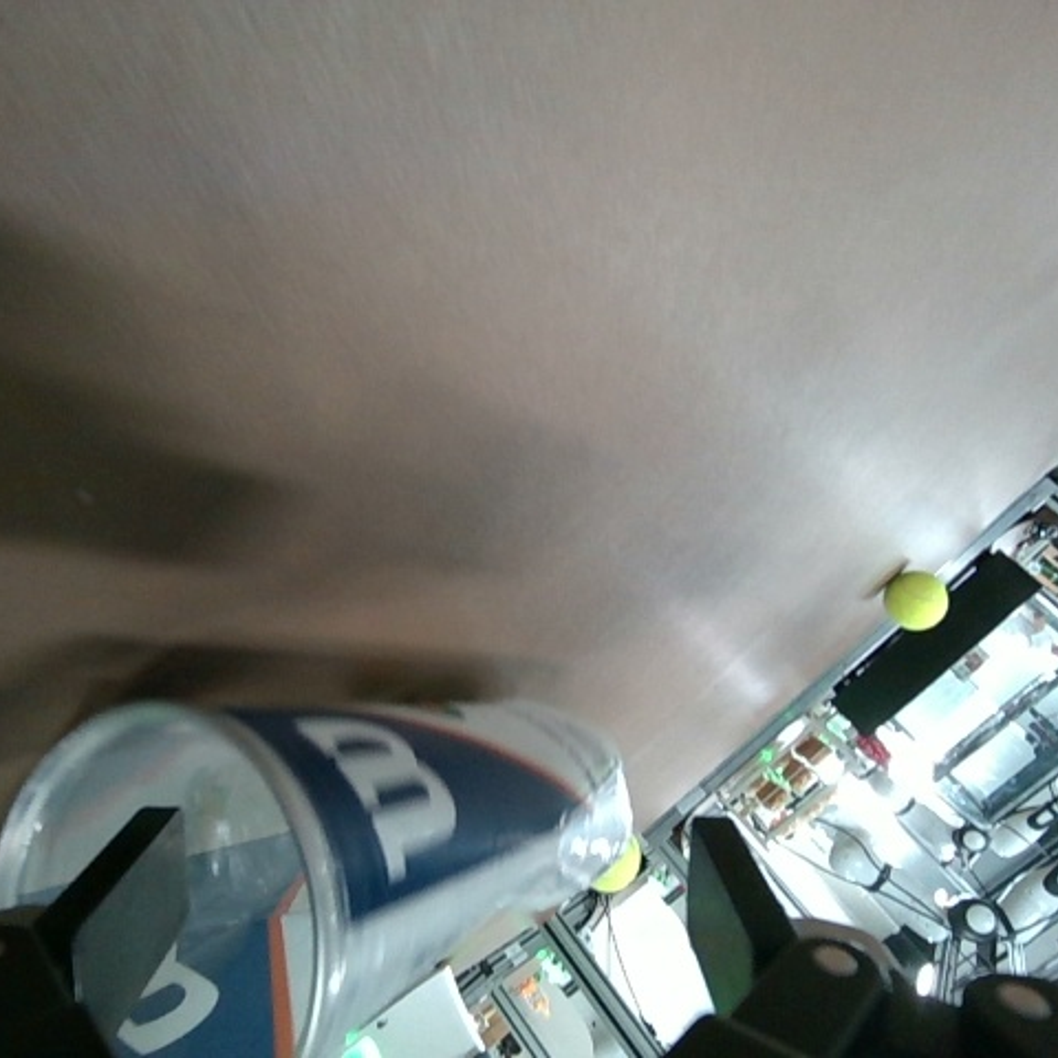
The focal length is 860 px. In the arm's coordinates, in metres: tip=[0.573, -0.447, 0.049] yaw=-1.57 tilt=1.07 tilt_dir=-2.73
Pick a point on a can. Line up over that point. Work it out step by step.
Can: pixel (329, 849)
Where the gripper would land: (414, 828)
Error right in the image: about -0.015 m
Error up in the image: about 0.022 m (measured parallel to the ground, though from here the point appears below the landing spot)
Image right, in the arm's axes = (cos(yaw), sin(yaw)) = (cos(-1.57), sin(-1.57)) = (0.001, -1.000)
Image up, in the arm's axes = (-sin(yaw), cos(yaw)) = (1.000, 0.001)
Move = error right * image right + error up * image up = -0.015 * (0.001, -1.000) + 0.022 * (1.000, 0.001) = (0.022, 0.015) m
Goal = tip + move = (0.573, -0.447) + (0.022, 0.015) = (0.595, -0.432) m
Length of the move = sqrt(0.022^2 + 0.015^2) = 0.027 m
Lined up to begin with (within 0.02 m)? 0.027 >= 0.02, so no
